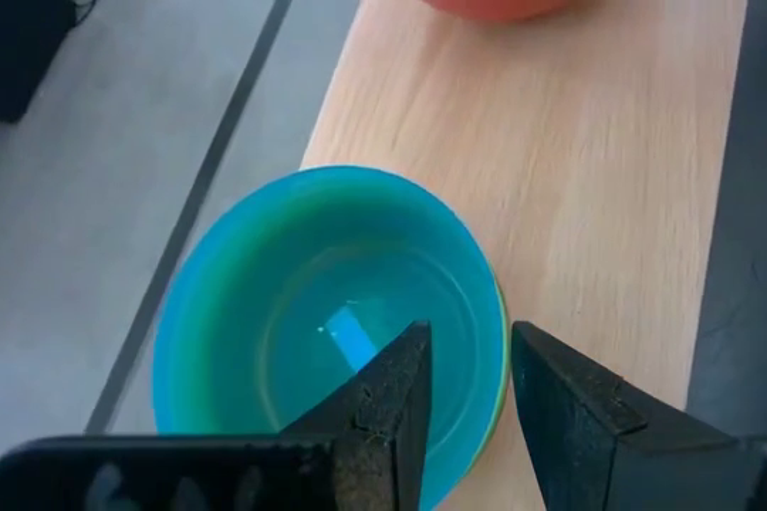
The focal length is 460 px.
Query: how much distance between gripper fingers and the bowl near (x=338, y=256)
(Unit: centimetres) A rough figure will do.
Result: About 8 cm.
